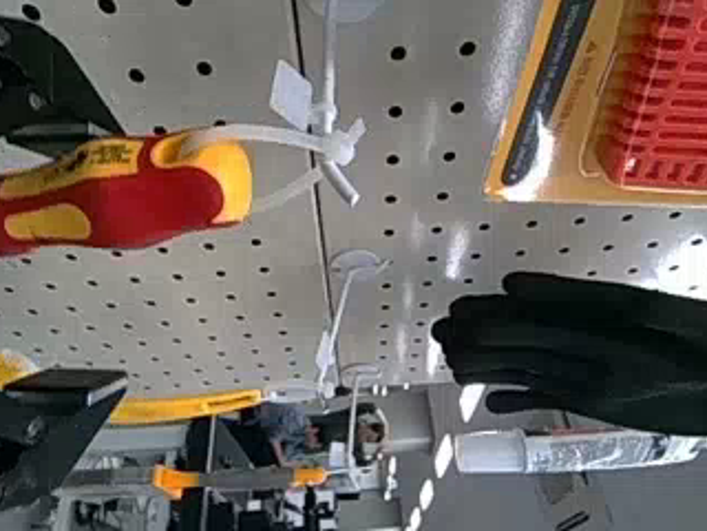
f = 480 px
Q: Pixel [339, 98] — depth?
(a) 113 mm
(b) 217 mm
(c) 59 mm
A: (b)
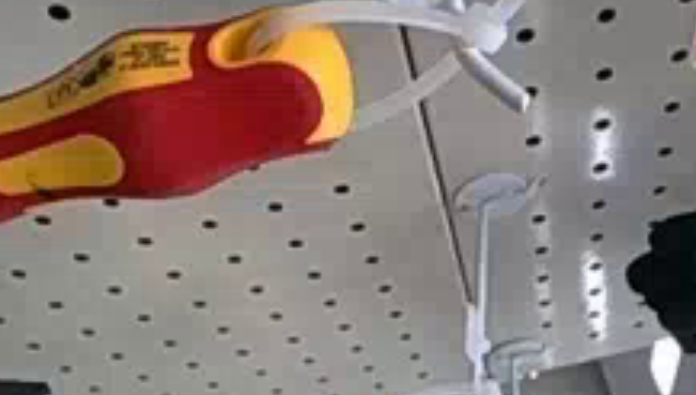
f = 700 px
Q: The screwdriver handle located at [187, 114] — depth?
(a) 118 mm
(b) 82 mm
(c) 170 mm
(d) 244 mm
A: (a)
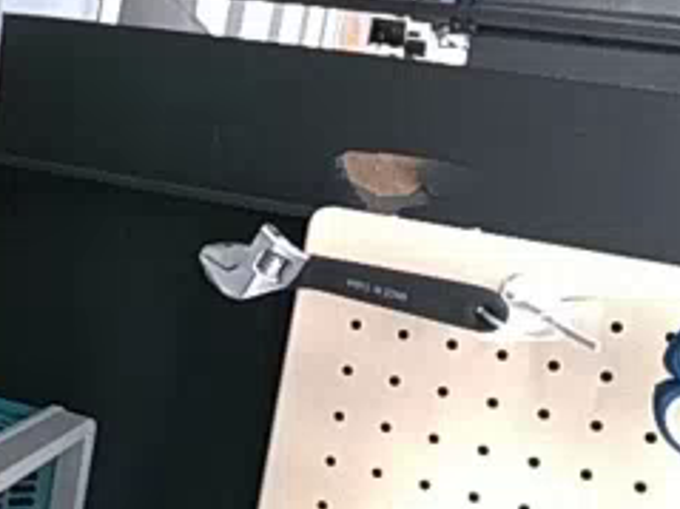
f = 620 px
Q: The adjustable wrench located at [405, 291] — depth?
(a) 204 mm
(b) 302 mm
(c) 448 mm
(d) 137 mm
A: (b)
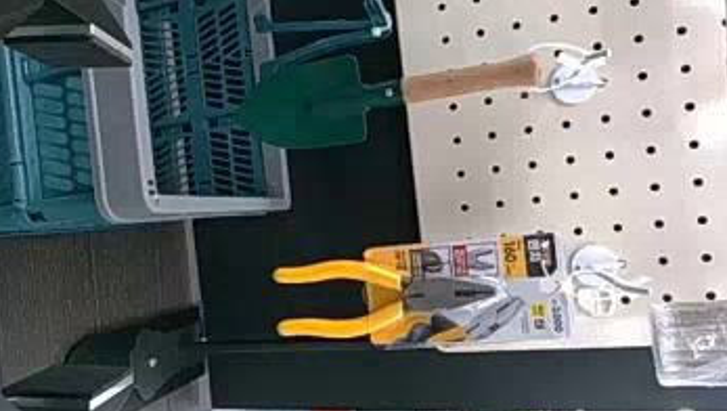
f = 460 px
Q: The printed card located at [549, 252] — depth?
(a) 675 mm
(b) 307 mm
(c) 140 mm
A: (b)
